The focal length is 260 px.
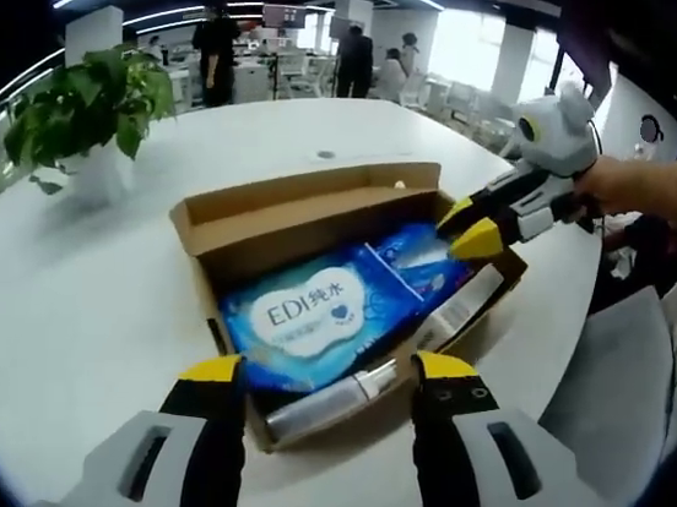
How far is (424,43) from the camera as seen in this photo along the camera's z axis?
3.930 m

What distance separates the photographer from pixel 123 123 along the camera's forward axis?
240 mm

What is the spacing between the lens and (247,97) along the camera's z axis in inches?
95.72

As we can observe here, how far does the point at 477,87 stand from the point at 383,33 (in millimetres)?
2705

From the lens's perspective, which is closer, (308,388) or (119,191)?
(308,388)

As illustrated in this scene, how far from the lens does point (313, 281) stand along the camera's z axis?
0.811ft

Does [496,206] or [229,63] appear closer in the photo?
[496,206]

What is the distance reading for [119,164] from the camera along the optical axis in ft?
1.096

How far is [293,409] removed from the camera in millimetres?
167

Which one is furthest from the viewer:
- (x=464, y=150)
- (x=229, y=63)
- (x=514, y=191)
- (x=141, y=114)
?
(x=229, y=63)

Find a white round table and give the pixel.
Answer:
(75, 306)

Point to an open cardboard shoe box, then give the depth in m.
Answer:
[294,206], 0.355 m

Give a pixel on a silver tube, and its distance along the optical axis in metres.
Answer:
(328, 402), 0.175 metres

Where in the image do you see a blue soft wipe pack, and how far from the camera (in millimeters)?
[319,316], 224 millimeters

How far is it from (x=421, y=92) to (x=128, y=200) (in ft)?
11.926

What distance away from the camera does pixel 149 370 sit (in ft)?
0.603

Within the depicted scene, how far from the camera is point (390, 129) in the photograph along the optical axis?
76.1 cm

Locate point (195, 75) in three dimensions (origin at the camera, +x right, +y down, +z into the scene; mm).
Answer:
(-1516, -1892, 1962)

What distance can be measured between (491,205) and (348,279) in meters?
0.161

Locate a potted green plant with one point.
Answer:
(95, 104)

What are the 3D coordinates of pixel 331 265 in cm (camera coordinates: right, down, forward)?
(-0.7, 1.2, 26.2)

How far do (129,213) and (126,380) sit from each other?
296 millimetres
